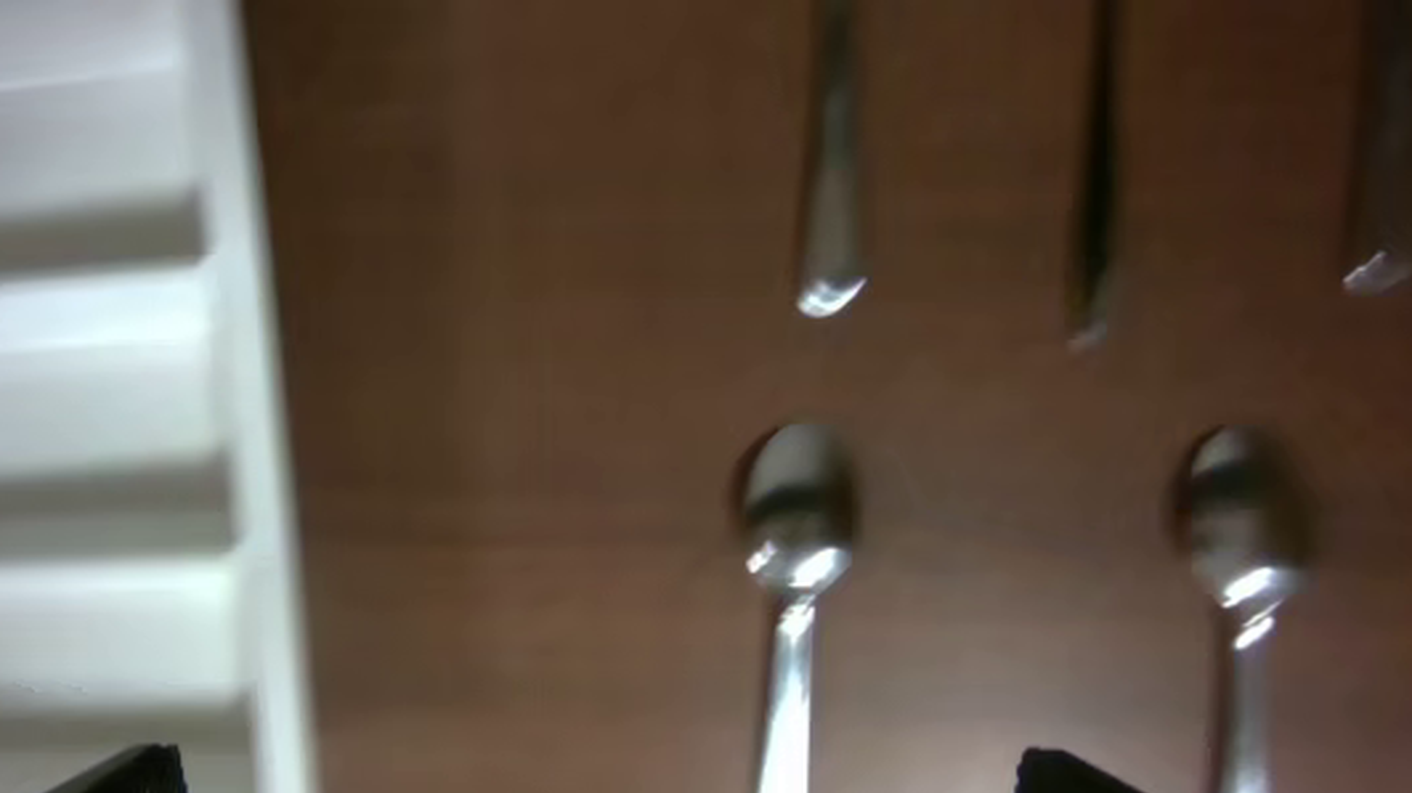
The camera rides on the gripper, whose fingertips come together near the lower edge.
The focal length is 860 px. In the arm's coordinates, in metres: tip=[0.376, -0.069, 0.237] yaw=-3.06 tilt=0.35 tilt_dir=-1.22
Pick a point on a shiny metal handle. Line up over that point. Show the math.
Shiny metal handle: pixel (837, 274)
Spot straight below the gripper: (652, 504)
Gap right in the image ≈ 0.067 m
Gap up in the image ≈ 0.089 m
Image right, in the arm's axes = (cos(yaw), sin(yaw)) = (cos(-3.06), sin(-3.06)) = (-0.997, -0.082)
Image up, in the arm's axes = (-sin(yaw), cos(yaw)) = (0.082, -0.997)
Move = gap right * image right + gap up * image up = 0.067 * (-0.997, -0.082) + 0.089 * (0.082, -0.997) = (-0.060, -0.094) m
Goal = tip + move = (0.376, -0.069) + (-0.060, -0.094) = (0.316, -0.163) m
Length of the move = sqrt((-0.060)^2 + (-0.094)^2) = 0.112 m
Lined up before the move (within 0.02 m)? 0.112 >= 0.02, so no
